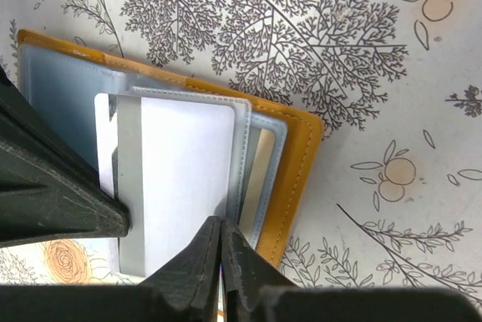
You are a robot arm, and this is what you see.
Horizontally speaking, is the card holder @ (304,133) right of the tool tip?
yes

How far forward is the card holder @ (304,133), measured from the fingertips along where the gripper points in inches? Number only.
0.7

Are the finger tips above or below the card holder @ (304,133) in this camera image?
below

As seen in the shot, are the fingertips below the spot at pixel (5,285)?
no

